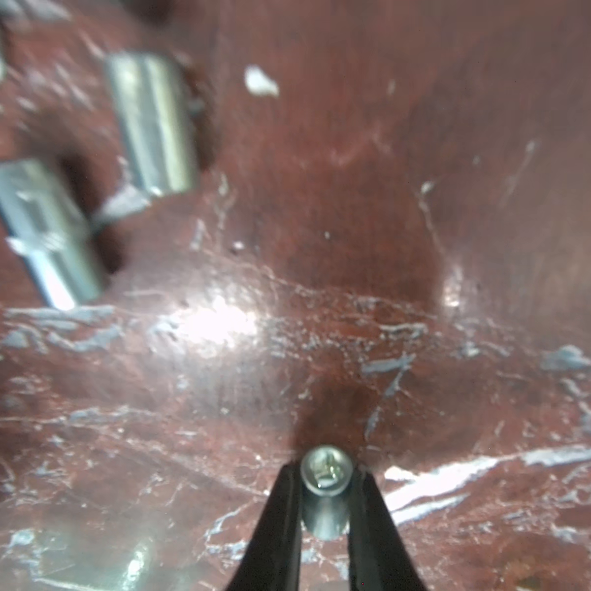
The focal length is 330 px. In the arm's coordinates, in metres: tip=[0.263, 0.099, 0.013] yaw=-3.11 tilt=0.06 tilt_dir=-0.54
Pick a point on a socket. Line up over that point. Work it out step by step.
Socket: at (325, 493)
Where the gripper would land: (324, 480)
Gap right in the image ≈ 0.000 m
Gap up in the image ≈ 0.003 m
Image right, in the arm's axes = (cos(yaw), sin(yaw)) = (cos(-3.11), sin(-3.11)) = (-1.000, -0.032)
Image up, in the arm's axes = (-sin(yaw), cos(yaw)) = (0.032, -1.000)
Move = gap right · image right + gap up · image up = 0.000 · (-1.000, -0.032) + 0.003 · (0.032, -1.000) = (0.000, -0.003) m
Target = tip + move = (0.263, 0.099) + (0.000, -0.003) = (0.263, 0.096) m
Distance to move = √(0.000² + (-0.003)²) = 0.003 m
Lined up already (within 0.02 m)? 0.003 < 0.02, so yes
